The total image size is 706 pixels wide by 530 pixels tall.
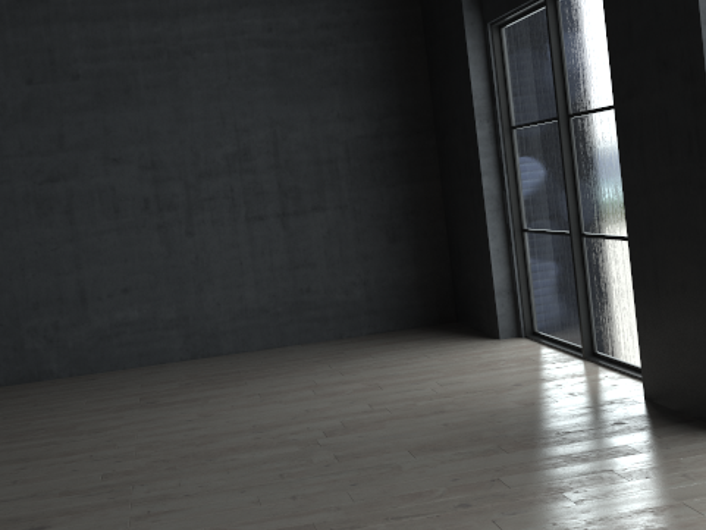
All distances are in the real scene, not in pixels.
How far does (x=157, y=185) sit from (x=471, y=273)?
3.02m

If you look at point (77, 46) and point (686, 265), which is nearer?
point (686, 265)

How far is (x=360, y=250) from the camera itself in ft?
41.2

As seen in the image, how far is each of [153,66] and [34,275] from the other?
86.2 inches

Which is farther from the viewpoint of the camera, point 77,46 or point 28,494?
point 77,46

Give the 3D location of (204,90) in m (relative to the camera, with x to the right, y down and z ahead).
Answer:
(-1.37, -1.63, 12.27)

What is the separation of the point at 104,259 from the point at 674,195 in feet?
21.9

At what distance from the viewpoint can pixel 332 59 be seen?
40.8 ft

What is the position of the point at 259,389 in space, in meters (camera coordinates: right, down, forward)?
(-0.71, 0.95, 10.02)

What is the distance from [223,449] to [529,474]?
228 centimetres

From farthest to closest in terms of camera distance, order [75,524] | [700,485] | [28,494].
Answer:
[28,494] → [75,524] → [700,485]

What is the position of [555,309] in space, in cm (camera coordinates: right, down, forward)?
(162, 35, 1031)

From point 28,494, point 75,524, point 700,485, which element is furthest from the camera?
point 28,494

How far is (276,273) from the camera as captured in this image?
12448 millimetres

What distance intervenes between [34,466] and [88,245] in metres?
4.33

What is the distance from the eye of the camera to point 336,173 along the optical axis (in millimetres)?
12485

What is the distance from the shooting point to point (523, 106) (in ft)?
34.4

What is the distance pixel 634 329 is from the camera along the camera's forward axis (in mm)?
8552

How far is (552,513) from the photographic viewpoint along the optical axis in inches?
217

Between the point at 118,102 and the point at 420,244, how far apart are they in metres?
3.12

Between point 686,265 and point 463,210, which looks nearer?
point 686,265

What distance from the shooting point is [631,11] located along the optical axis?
7158 millimetres

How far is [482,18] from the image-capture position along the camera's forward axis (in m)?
10.9
